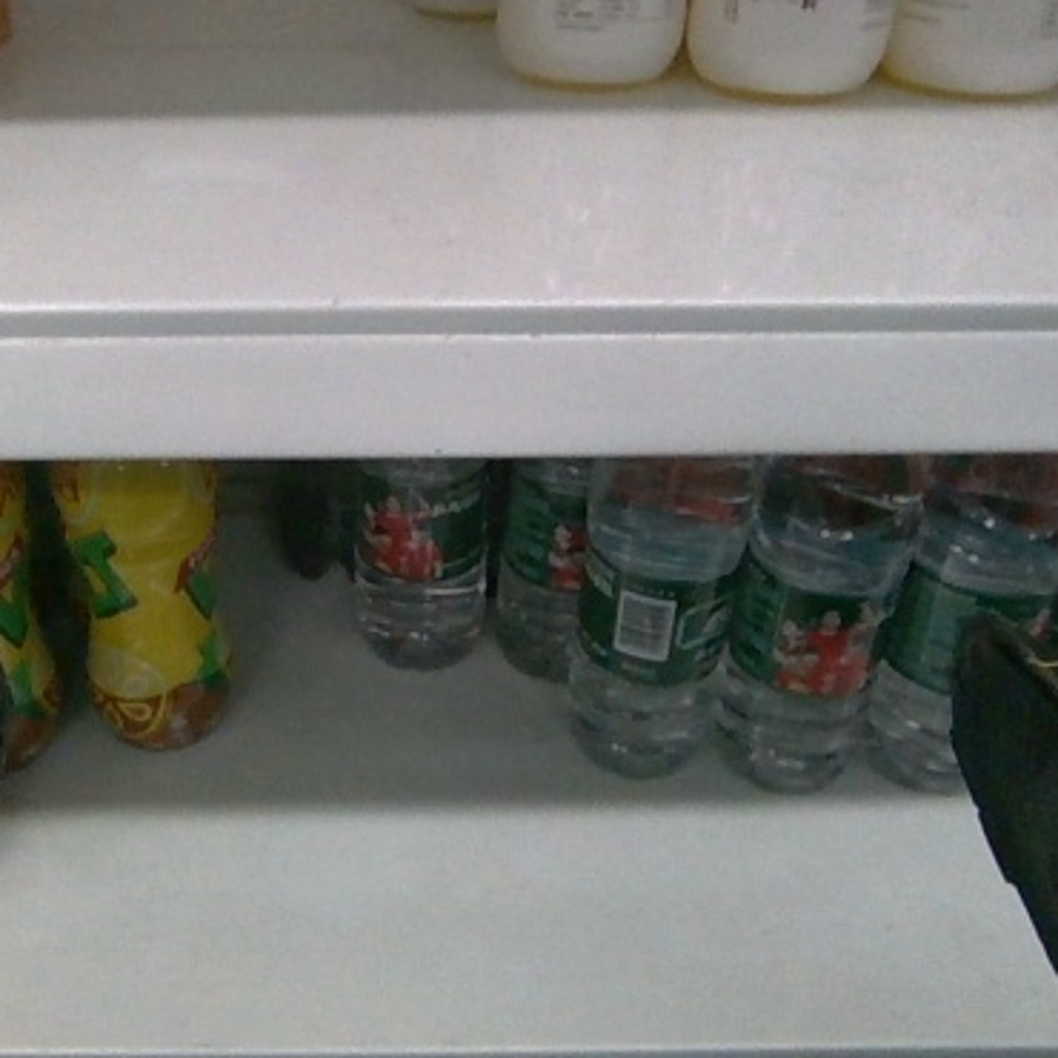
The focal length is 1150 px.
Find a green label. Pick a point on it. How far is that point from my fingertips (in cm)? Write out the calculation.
Where the fingertips would meet: at (467, 692), depth ≈ 10.0 cm
Green label: at (644, 630), depth ≈ 46.7 cm
Ahead = object depth - fingertip depth = 46.7 - 10.0 = 36.7 cm
Right of the fingertips ≈ 10.4 cm
Down from the fingertips ≈ 5.8 cm
Straight-line distance = √(ahead² + right² + down²) = √(36.7² + 10.4² + 5.8²) = 38.6 cm
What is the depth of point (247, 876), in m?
0.475
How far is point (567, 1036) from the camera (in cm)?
41.7
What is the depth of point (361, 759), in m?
0.527
